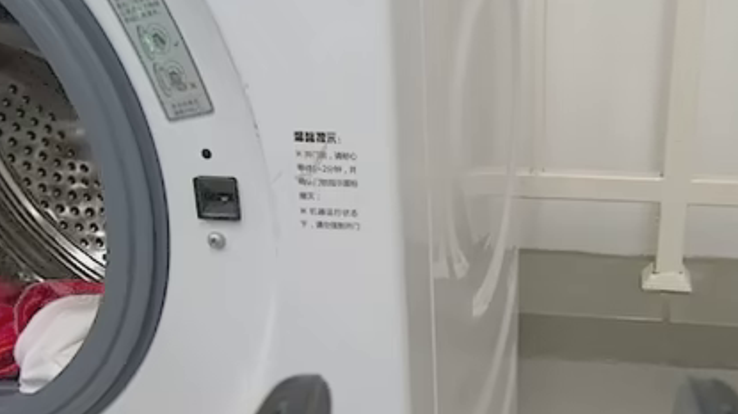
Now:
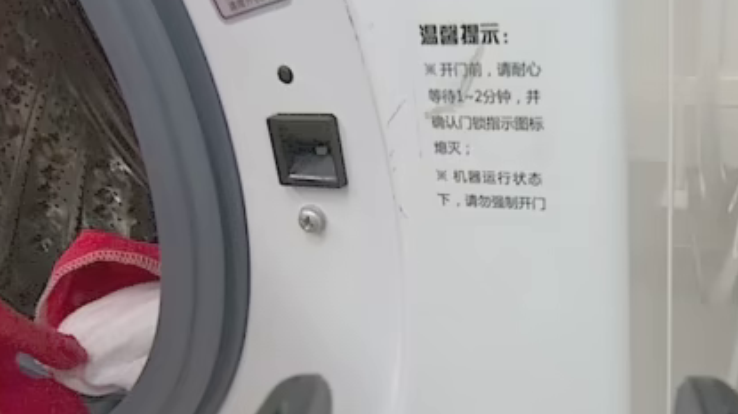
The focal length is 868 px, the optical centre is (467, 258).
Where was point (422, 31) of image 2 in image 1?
[295, 134]
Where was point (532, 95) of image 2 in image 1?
[352, 169]
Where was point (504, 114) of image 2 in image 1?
[338, 178]
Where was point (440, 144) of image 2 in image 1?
[302, 194]
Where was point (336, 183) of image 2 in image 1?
[234, 218]
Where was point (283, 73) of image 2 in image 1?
[205, 153]
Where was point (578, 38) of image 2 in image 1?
[377, 141]
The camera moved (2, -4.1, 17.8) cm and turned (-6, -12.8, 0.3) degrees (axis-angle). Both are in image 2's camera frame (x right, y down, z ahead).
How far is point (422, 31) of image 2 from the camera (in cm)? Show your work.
Same point in image 1: (295, 134)
Lens distortion: small
Without the rotation = (295, 134) rotated by (6, 12.8, -0.3) degrees = (489, 43)
Disparity in x = 489 - 422 = 67 px
Pixels from centre = 489 - 467 = 22 px
Depth = (focal length * move right - pixels from centre * move ahead) / disparity = (868 * 2 - 22 * 17.8) / 67 = (1736 - 391.6) / 67 = 1344.4 / 67 = 20.1 cm
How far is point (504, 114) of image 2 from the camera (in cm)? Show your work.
Same point in image 1: (338, 178)
Lens distortion: small
Without the rotation = (338, 178) rotated by (6, 12.8, -0.3) degrees = (532, 86)
Disparity in x = 532 - 504 = 28 px
Pixels from centre = 532 - 467 = 65 px
Depth = (focal length * move right - pixels from centre * move ahead) / disparity = (868 * 2 - 65 * 17.8) / 28 = (1736 - 1157) / 28 = 579 / 28 = 20.7 cm
